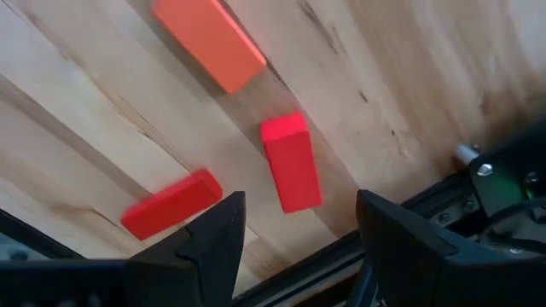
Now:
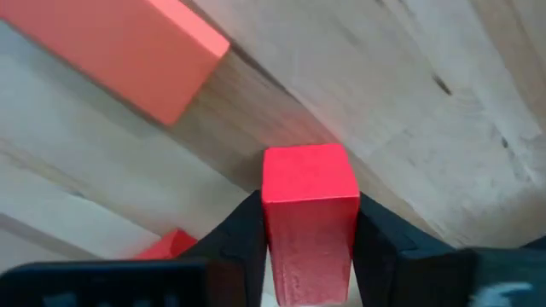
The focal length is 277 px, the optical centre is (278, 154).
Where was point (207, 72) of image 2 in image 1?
[257, 70]
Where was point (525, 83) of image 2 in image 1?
[400, 101]
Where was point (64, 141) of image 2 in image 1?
[154, 99]
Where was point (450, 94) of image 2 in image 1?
[367, 102]
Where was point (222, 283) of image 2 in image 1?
on the gripper
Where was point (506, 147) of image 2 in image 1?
[393, 135]
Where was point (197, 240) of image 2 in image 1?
[214, 178]
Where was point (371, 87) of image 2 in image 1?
[329, 92]
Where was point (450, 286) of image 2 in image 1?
on the gripper
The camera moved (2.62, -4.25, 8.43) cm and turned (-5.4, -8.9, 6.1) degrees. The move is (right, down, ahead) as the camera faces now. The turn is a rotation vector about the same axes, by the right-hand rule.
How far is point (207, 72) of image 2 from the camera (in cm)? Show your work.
In image 1: (257, 70)
Lens distortion: small
With the camera's turn undone = (257, 70) rotated by (5.4, 8.9, -6.1) degrees = (290, 41)
Parallax in x = 290 − 207 = 83 px
Pixels from centre = 290 − 278 = 12 px
Depth = (focal length × move right − pixels from centre × move ahead) ÷ parallax = (277 × 2.62 − 12 × 8.43) ÷ 83 = (725.74 − 101.16) ÷ 83 = 624.58 ÷ 83 = 7.5 cm
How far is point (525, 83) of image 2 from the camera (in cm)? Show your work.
In image 1: (400, 101)
Lens distortion: small
With the camera's turn undone = (400, 101) rotated by (5.4, 8.9, -6.1) degrees = (451, 51)
Parallax in x = 451 − 525 = -74 px
Pixels from centre = 451 − 278 = 173 px
Depth = (focal length × move right − pixels from centre × move ahead) ÷ parallax = (277 × 2.62 − 173 × 8.43) ÷ (-74) = (725.74 − 1458.39) ÷ (-74) = -732.65 ÷ (-74) = 9.9 cm
